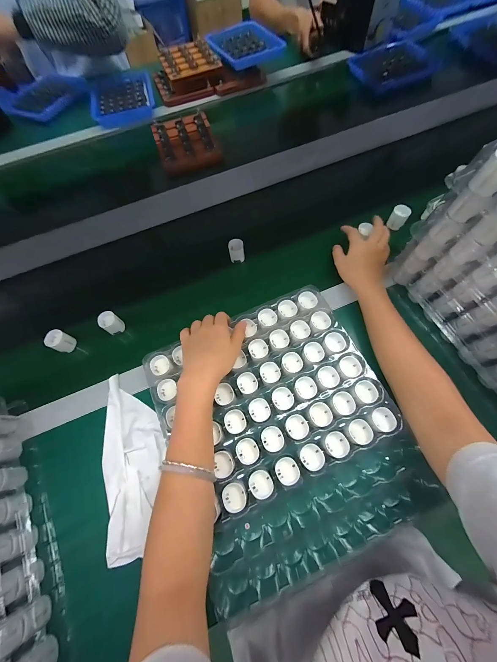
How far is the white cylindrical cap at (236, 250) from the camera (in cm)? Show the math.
Endpoints: (235, 238), (237, 263)
Actual size ≈ 4.8 cm
Apparent size = √((237 - 235)² + (263 - 238)²) = 25 px
Focal length ≈ 250 px
Distance from the camera = focal length × actual size / apparent size = 250 × 4.8 / 25 = 48.0 cm
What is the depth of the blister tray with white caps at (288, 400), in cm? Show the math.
Endpoints: (163, 434), (349, 337)
Actual size ≈ 29.9 cm
Apparent size = √((349 - 163)² + (434 - 337)²) = 210 px
Distance from the camera = focal length × actual size / apparent size = 250 × 29.9 / 210 = 35.6 cm
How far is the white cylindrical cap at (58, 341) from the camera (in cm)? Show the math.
Endpoints: (45, 335), (76, 347)
Actual size ≈ 5.6 cm
Apparent size = √((76 - 45)² + (347 - 335)²) = 33 px
Distance from the camera = focal length × actual size / apparent size = 250 × 5.6 / 33 = 42.4 cm
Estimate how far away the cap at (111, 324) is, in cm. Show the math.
Endpoints: (99, 314), (121, 333)
Actual size ≈ 5.1 cm
Apparent size = √((121 - 99)² + (333 - 314)²) = 29 px
Distance from the camera = focal length × actual size / apparent size = 250 × 5.1 / 29 = 44.0 cm
